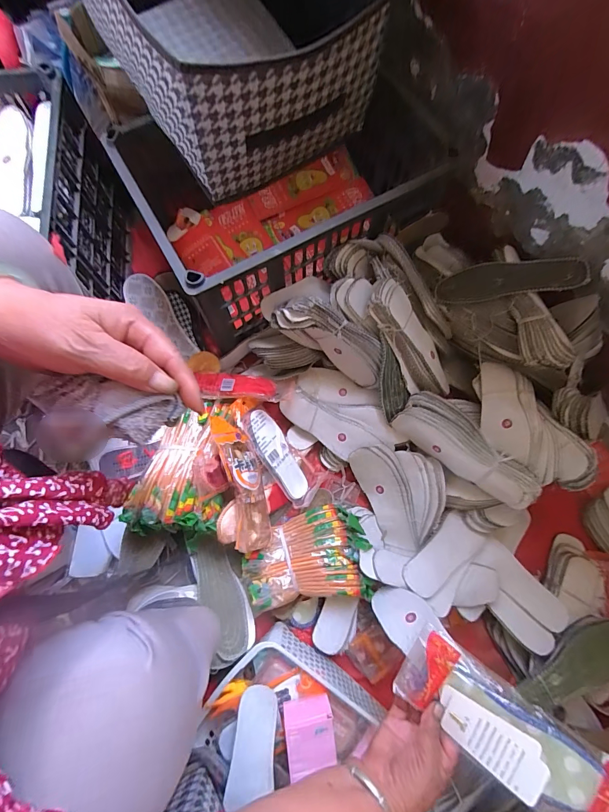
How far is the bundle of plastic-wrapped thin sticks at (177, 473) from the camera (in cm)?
56.5
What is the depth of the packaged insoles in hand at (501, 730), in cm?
36.4
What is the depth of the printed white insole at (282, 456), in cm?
64.7
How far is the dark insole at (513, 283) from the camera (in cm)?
60.6
